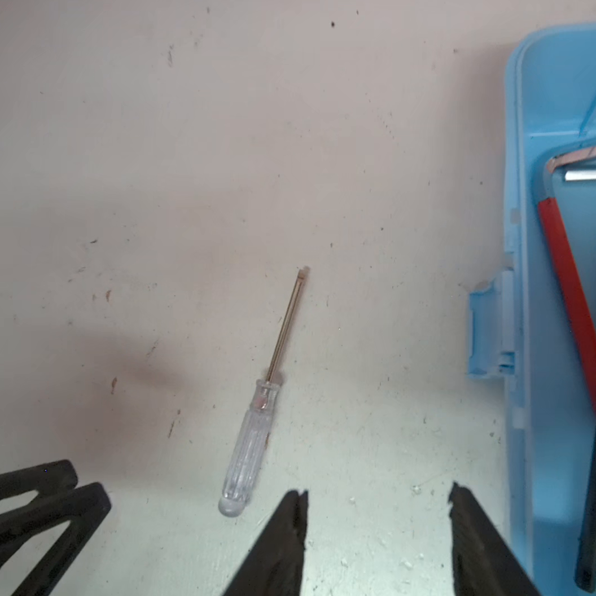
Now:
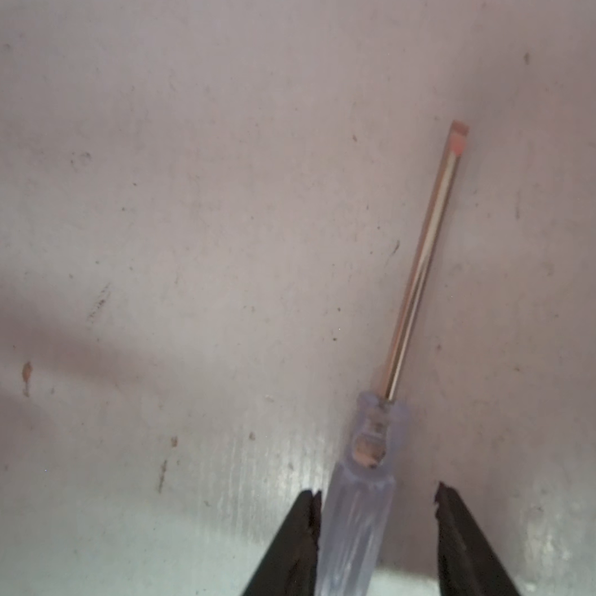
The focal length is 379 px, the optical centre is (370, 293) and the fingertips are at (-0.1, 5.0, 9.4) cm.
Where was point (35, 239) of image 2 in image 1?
[127, 320]
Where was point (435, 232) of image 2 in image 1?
[292, 309]
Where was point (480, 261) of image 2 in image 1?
[312, 323]
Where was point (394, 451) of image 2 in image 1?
[272, 403]
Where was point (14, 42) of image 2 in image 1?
[130, 238]
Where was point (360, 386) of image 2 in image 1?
[258, 377]
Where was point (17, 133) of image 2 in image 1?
[126, 275]
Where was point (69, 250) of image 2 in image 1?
[142, 325]
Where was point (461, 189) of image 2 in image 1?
[305, 294]
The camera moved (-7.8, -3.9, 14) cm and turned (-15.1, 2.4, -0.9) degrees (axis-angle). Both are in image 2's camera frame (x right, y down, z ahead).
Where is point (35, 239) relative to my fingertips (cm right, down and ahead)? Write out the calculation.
Match in image 1: (127, 320)
Lens distortion: small
With the camera's turn undone = (127, 320) rotated by (15.1, -2.4, 0.9) degrees = (100, 214)
Shift in x = 100 - 35 = 65 px
Pixels from centre = 100 - 370 = -270 px
Depth = (focal length · move right - pixels from centre · move ahead) / shift = (379 · (-7.8) - (-270) · 14) / 65 = (-2956.2 - (-3780)) / 65 = 823.8 / 65 = 12.7 cm
Right of the camera = (x - centre x) · depth / focal length = (35 - 370) · 12.7 / 379 = -11.2 cm
Down from the camera = (y - centre y) · depth / focal length = (239 - 293) · 12.7 / 379 = -1.8 cm
From the fingertips = (right, down, depth) - fingertips = (-11.2, -1.8, 12.7) - (-0.1, 5.0, 9.4) = (-11.1, -6.8, 3.3) cm
Would closing now pinch that exact spot? no
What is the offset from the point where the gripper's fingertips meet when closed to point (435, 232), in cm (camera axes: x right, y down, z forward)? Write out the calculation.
Match in image 1: (292, 309)
Lens distortion: small
With the camera's turn undone = (292, 309) rotated by (15.1, -2.4, 0.9) degrees = (274, 206)
Shift in x = 274 - 435 = -161 px
Pixels from centre = 274 - 370 = -96 px
Depth = (focal length · move right - pixels from centre · move ahead) / shift = (379 · (-7.8) - (-96) · 14) / (-161) = (-2956.2 - (-1344)) / (-161) = -1612.2 / (-161) = 10.0 cm
Right of the camera = (x - centre x) · depth / focal length = (435 - 370) · 10.0 / 379 = 1.7 cm
Down from the camera = (y - centre y) · depth / focal length = (232 - 293) · 10.0 / 379 = -1.6 cm
From the fingertips = (right, down, depth) - fingertips = (1.7, -1.6, 10.0) - (-0.1, 5.0, 9.4) = (1.8, -6.6, 0.6) cm
Would closing now pinch that exact spot? no
